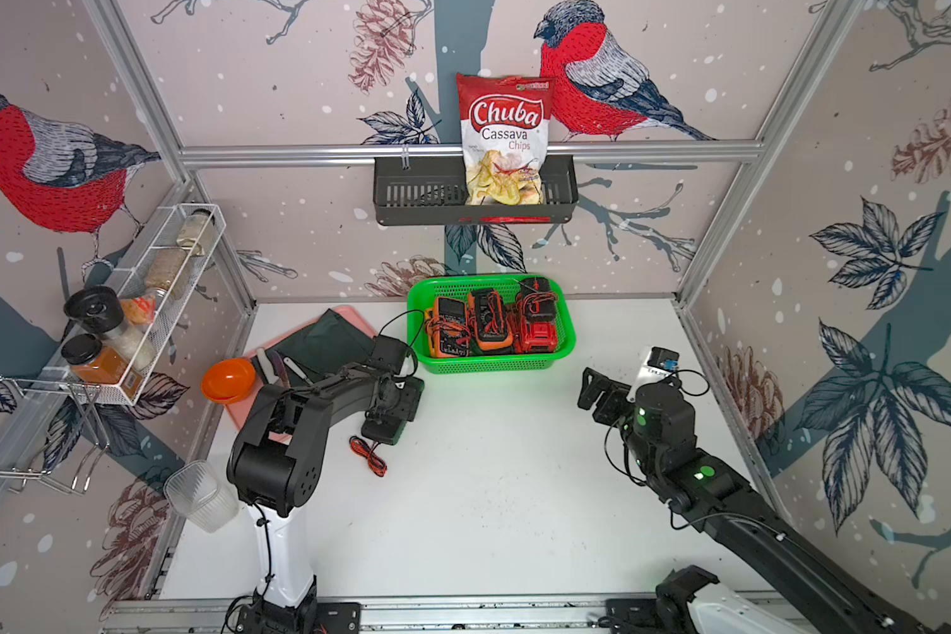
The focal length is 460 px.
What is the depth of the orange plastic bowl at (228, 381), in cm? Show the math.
Edge pixels: (202, 381), (255, 381)
True size: about 11.1 cm
Size in pixels = 255 - 202 = 53 px
Depth = focal length * true size / size in pixels = 460 * 11.1 / 53 = 96.3 cm
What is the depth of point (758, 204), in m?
1.008
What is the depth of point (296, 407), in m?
0.575
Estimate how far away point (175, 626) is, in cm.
76.3
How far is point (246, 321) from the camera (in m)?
1.264
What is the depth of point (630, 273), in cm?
124.2
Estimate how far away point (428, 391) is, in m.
1.044
